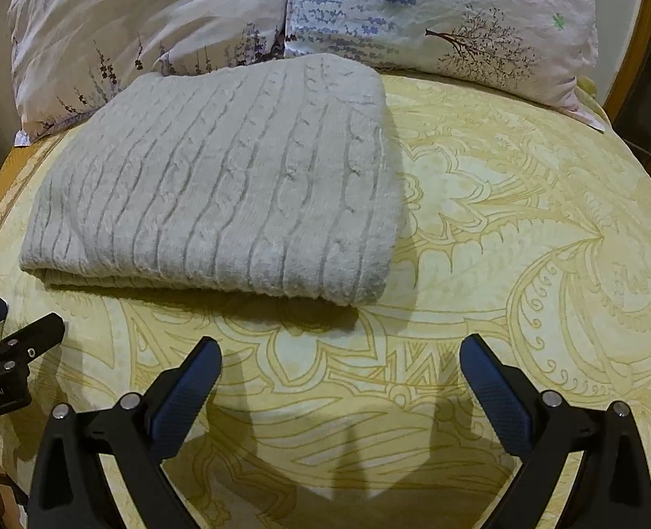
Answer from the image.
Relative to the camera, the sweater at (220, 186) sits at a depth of 4.3 inches.
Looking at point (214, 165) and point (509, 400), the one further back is point (214, 165).
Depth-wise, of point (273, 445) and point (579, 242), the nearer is point (273, 445).
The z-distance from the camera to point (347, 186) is 4.3 inches.
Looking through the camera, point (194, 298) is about 4.7 inches away.
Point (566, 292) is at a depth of 4.7 inches.
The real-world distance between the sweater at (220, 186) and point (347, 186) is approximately 2.0 inches.
